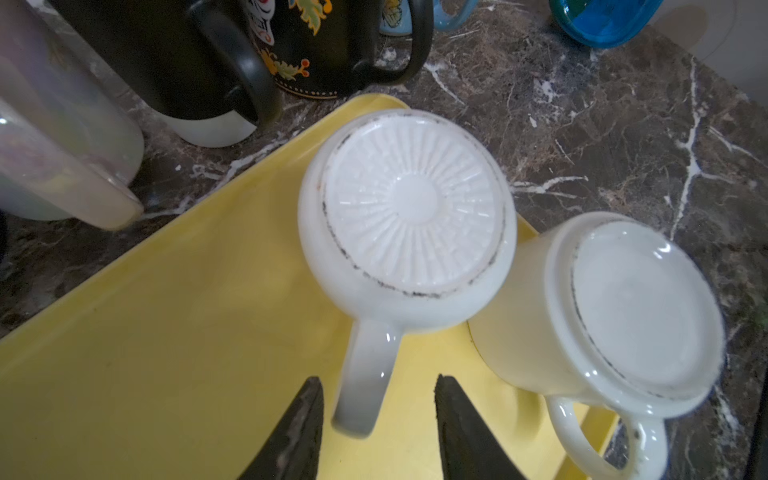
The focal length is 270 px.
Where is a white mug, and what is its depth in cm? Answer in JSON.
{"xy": [409, 225], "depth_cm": 10.1}
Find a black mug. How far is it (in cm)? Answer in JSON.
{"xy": [313, 37], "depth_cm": 17.5}
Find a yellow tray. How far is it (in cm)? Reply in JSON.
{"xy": [153, 375], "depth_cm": 14.7}
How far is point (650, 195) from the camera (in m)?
0.246
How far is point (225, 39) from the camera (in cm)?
12.0
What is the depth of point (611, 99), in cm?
27.9
